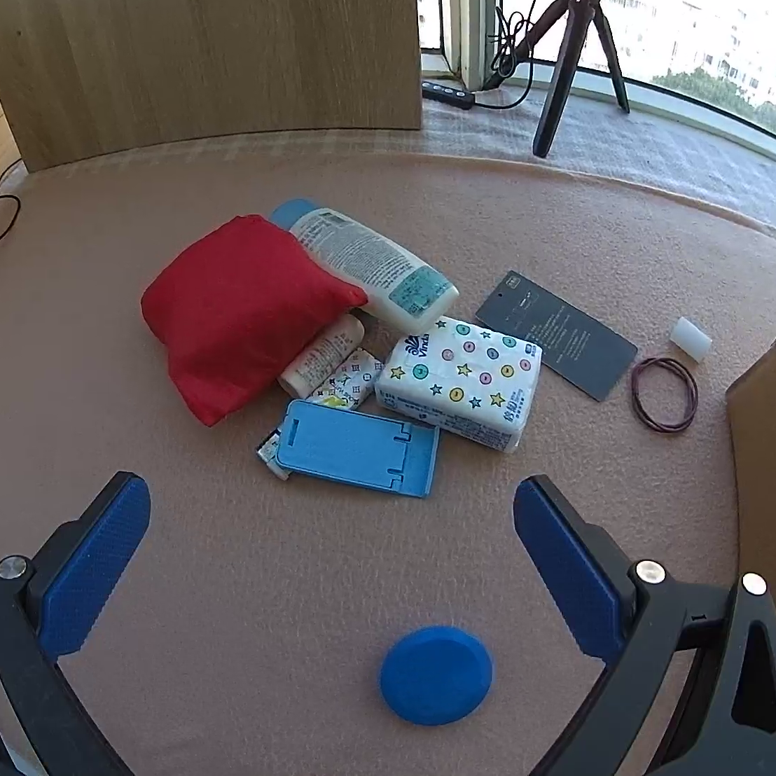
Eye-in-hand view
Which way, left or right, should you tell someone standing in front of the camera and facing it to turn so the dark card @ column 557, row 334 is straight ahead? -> Left.
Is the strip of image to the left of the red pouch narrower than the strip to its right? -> Yes.
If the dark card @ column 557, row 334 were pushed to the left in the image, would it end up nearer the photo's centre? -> Yes.
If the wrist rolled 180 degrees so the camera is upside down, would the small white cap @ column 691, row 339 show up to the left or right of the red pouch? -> Left.
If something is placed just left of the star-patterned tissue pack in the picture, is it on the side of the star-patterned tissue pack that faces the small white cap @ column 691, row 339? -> No.
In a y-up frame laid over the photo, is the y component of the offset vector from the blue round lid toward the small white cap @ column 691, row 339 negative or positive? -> Positive.
